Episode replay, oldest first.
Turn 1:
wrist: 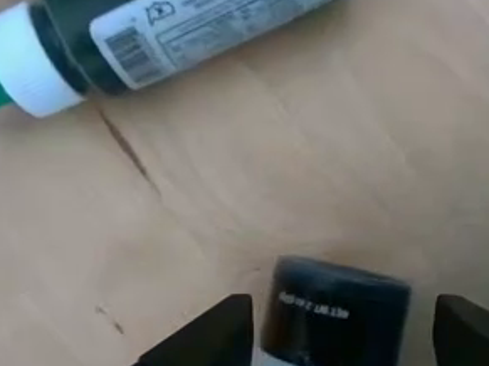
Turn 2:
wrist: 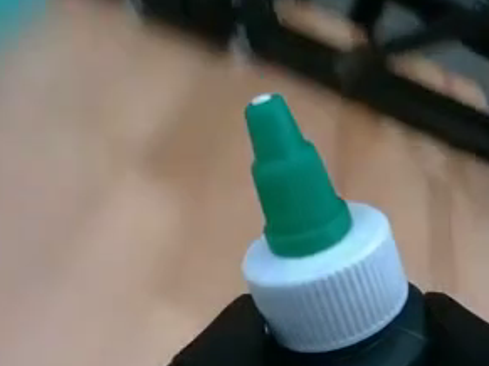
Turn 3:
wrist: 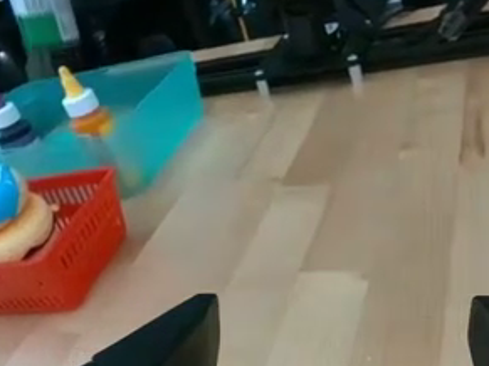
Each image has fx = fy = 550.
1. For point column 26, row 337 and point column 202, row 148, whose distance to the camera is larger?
Point column 202, row 148.
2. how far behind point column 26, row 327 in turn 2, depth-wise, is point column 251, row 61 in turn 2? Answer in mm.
262 millimeters.
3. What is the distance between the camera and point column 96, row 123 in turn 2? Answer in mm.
404 millimeters.
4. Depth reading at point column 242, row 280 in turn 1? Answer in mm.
150 millimeters.
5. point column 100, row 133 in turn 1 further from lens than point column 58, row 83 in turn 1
Yes.
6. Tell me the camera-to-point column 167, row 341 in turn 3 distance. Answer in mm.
82 millimeters.
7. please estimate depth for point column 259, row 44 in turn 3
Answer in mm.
763 millimeters.
